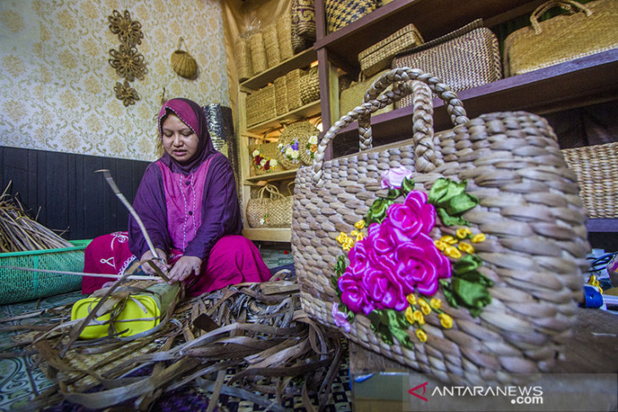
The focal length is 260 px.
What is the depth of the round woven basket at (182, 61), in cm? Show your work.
Edge pixels: (177, 44), (196, 78)
Physical size ≈ 36.1 cm
Size in pixels = √((196 - 177)² + (78 - 44)²) = 39 px
Distance = focal length × physical size / size in pixels = 260 × 36.1 / 39 = 240.7 cm
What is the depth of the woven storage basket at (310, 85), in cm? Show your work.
Edge pixels: (311, 68), (313, 101)
Physical size ≈ 26.8 cm
Size in pixels = √((313 - 311)² + (101 - 68)²) = 33 px
Distance = focal length × physical size / size in pixels = 260 × 26.8 / 33 = 211.2 cm
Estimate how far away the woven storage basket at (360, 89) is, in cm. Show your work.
Edge pixels: (339, 104), (392, 104)
Physical size ≈ 29.2 cm
Size in pixels = 392 - 339 = 53 px
Distance = focal length × physical size / size in pixels = 260 × 29.2 / 53 = 143.2 cm
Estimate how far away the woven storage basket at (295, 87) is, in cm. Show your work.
Edge pixels: (294, 69), (293, 110)
Physical size ≈ 34.0 cm
Size in pixels = √((294 - 293)² + (110 - 69)²) = 41 px
Distance = focal length × physical size / size in pixels = 260 × 34.0 / 41 = 215.6 cm
